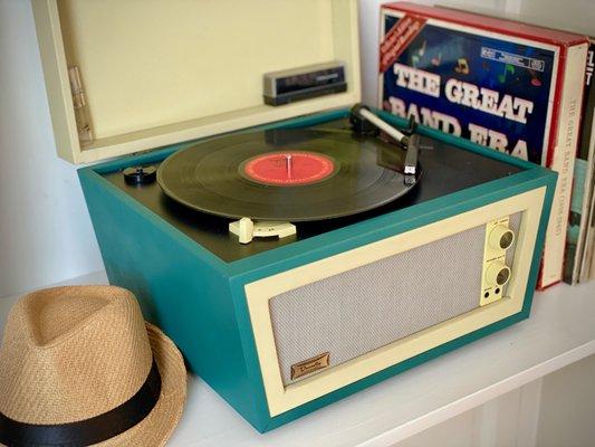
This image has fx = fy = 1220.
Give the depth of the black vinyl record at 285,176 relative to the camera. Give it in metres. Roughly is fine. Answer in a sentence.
I'd say 1.4 m.

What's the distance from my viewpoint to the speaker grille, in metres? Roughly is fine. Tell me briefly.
1.3 m, roughly.

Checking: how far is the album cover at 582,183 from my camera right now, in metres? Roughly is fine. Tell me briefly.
Close to 1.5 m.

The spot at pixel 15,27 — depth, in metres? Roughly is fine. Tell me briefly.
Approximately 1.5 m.

